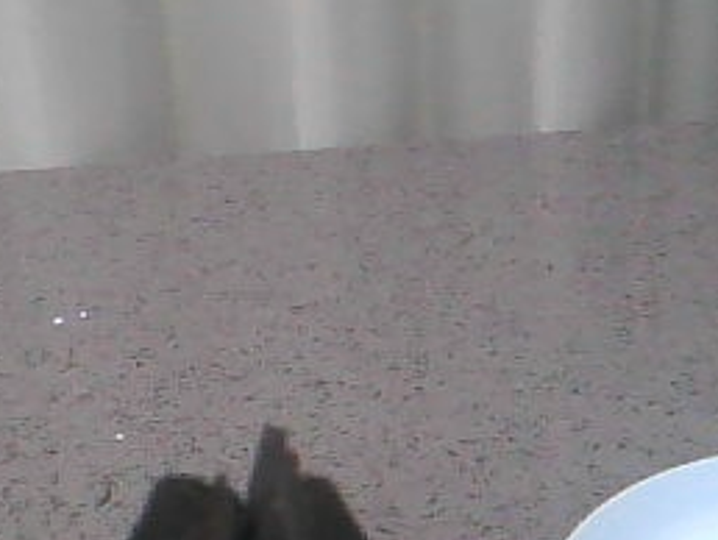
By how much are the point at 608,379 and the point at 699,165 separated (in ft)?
0.711

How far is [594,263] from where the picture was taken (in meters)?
0.620

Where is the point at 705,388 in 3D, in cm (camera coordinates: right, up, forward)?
(12.9, -4.4, 52.4)

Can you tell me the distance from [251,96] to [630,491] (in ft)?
1.280

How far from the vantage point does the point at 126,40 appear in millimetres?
745

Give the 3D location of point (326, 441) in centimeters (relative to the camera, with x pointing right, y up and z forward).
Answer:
(-1.2, -6.3, 50.3)

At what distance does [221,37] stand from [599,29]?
0.204 m

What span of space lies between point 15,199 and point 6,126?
53mm

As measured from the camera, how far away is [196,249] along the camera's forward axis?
655mm

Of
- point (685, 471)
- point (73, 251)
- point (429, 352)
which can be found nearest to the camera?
point (685, 471)

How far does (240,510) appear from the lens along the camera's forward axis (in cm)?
11.6

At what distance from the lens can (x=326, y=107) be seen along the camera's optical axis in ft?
2.473

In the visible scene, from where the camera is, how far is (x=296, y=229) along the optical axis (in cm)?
66.8

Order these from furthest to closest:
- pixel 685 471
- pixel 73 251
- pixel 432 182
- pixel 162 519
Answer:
pixel 432 182
pixel 73 251
pixel 685 471
pixel 162 519

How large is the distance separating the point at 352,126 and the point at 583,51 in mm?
130

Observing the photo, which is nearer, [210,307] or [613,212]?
[210,307]

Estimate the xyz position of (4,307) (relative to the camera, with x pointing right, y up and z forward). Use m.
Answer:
(-0.162, -0.017, 0.613)

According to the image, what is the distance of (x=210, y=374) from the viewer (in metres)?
0.549

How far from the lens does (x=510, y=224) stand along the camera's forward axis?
25.99 inches

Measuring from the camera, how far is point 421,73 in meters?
0.767

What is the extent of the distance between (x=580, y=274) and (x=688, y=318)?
2.25 inches

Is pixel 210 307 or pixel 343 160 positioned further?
pixel 343 160

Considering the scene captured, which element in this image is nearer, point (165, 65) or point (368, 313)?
point (368, 313)
